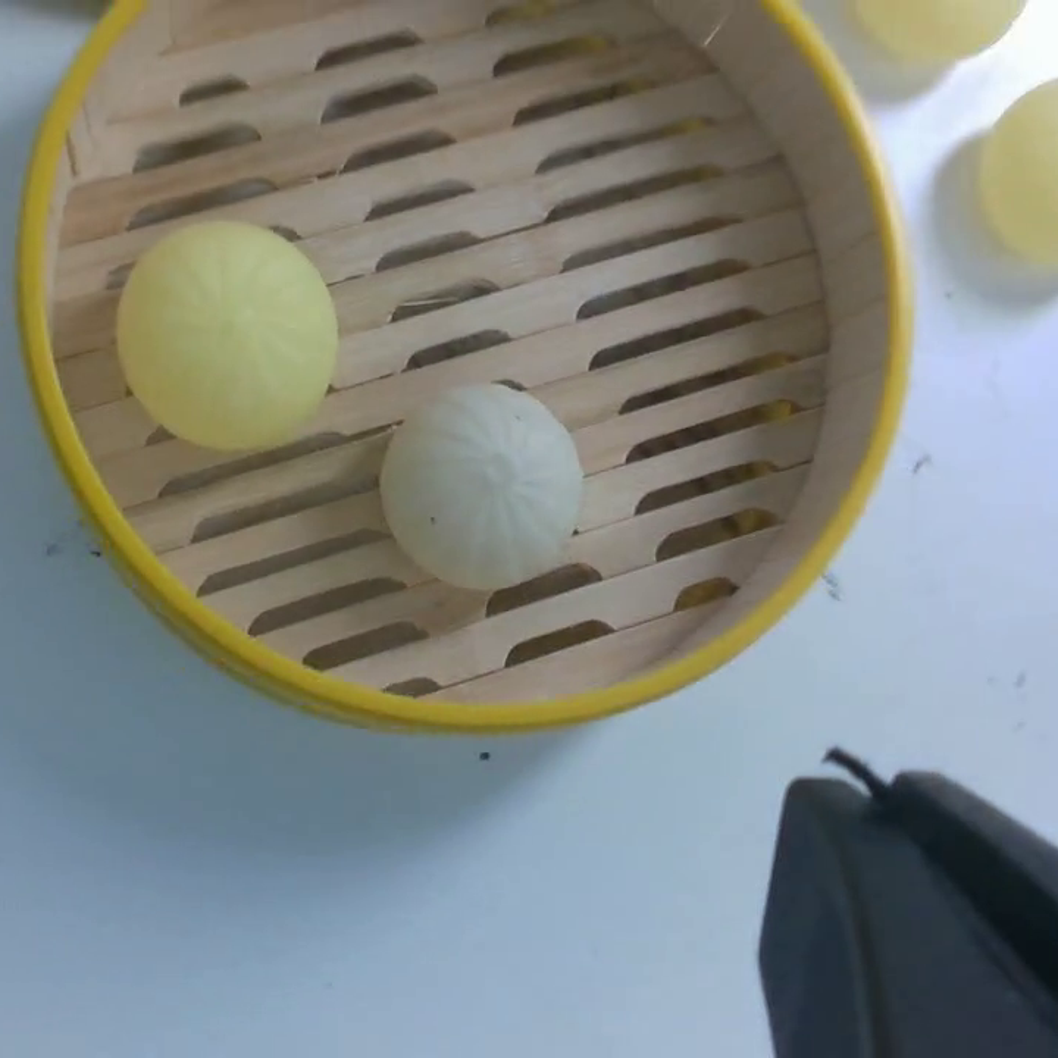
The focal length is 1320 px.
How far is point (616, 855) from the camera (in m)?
0.375
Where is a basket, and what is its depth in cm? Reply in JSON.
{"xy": [569, 181], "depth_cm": 37.1}
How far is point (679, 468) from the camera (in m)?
0.363
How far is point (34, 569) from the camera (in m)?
0.366
